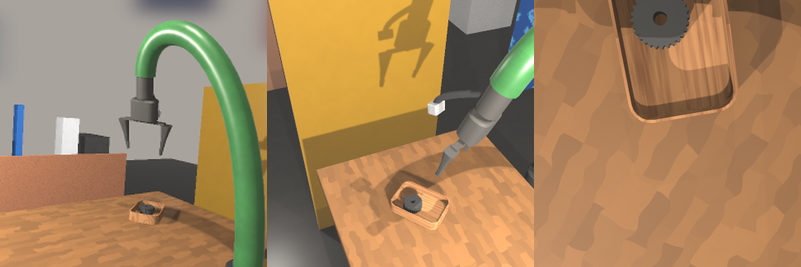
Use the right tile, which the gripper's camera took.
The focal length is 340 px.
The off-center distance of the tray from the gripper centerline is 0.023 m to the right.
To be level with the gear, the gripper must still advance 0.212 m.
